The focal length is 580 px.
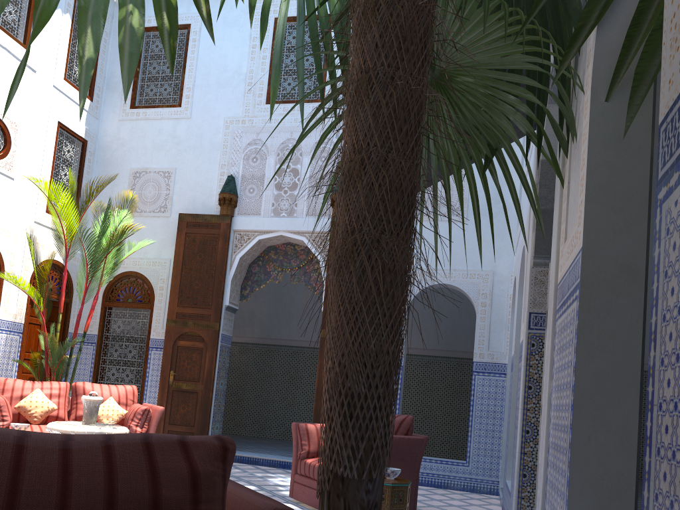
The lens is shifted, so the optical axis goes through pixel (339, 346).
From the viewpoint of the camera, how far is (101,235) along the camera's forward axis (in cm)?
518

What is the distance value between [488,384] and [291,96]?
564cm

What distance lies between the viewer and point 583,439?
1428 millimetres

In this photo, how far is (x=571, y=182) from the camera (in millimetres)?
1820

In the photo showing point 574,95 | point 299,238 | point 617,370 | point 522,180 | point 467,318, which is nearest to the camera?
point 617,370

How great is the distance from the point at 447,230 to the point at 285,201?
1691 millimetres

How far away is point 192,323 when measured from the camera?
5989 mm

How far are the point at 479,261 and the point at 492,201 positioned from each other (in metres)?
0.59

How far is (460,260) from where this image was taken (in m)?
5.52

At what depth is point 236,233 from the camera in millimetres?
6102

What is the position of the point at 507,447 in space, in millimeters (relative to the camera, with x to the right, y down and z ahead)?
(1241, 748, 4306)

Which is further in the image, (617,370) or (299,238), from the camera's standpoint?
(299,238)

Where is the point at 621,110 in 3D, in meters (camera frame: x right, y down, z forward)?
(0.72, -0.61, 1.49)

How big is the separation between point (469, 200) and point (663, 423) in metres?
5.12

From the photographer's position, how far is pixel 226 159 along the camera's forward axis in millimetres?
6206

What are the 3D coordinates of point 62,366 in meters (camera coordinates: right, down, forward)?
(-2.61, 0.19, 5.45)

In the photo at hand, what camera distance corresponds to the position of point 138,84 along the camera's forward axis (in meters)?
6.69

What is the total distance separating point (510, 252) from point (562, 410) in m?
4.07

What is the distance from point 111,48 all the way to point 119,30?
5991 mm

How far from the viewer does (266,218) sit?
601 cm

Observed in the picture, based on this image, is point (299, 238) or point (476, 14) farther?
point (299, 238)

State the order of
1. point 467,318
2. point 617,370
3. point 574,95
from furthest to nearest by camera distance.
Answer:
point 467,318
point 574,95
point 617,370

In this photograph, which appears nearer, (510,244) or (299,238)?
(510,244)
